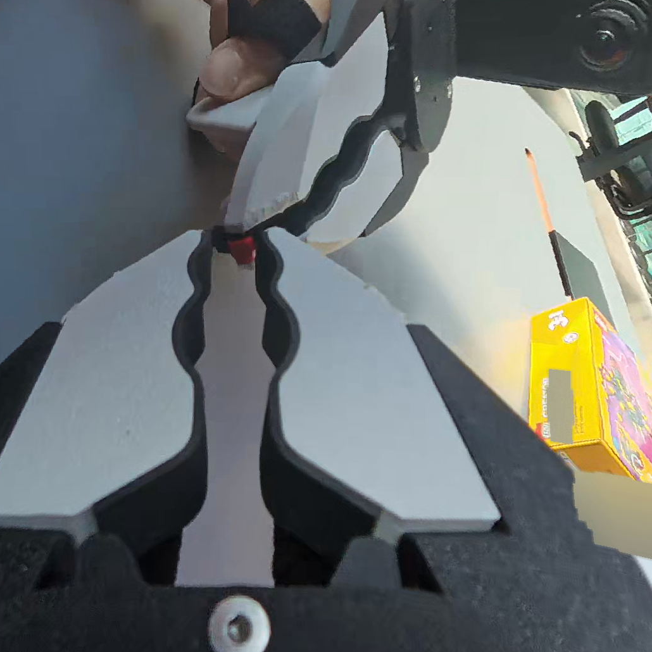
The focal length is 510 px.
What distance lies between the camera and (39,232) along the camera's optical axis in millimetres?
170

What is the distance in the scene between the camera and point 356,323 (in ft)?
0.321

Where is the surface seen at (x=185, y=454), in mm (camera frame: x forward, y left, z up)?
(70, 20, -17)

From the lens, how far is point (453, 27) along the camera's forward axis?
0.217 metres

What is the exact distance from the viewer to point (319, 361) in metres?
0.088

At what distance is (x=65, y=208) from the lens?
180 mm

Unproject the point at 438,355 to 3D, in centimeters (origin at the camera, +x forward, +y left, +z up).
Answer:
(9.4, -1.8, -0.4)

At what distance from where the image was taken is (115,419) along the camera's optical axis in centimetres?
7.2

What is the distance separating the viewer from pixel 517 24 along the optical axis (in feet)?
0.661

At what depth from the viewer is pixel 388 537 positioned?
0.067 m

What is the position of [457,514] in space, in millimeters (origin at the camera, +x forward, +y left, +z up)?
(70, -15, -23)

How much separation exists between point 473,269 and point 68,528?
0.399m

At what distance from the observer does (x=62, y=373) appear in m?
0.077
